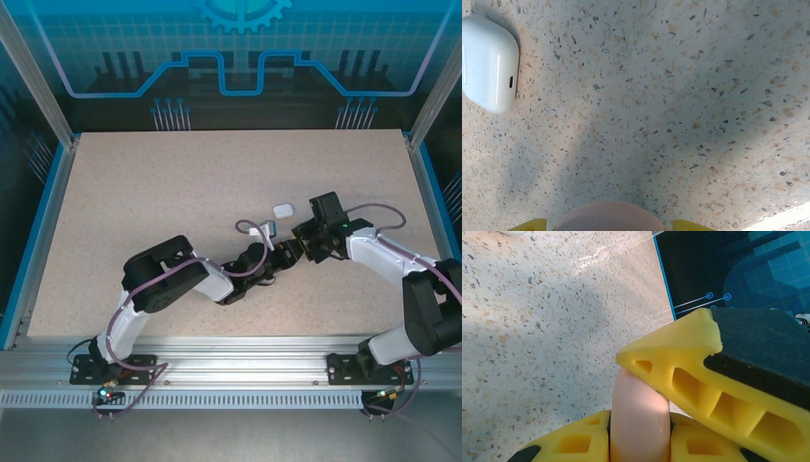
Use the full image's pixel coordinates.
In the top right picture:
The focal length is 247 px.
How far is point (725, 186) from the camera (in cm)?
12.3
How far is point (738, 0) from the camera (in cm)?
9.2
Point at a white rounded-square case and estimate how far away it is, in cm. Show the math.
Position in the image: (488, 62)
Endpoints: (487, 18), (487, 110)
Span in pixels = 110 - 18 = 92 px
True span: about 5.8 cm
Depth = focal length * true span / span in pixels = 247 * 5.8 / 92 = 15.6 cm
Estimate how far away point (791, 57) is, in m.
0.090
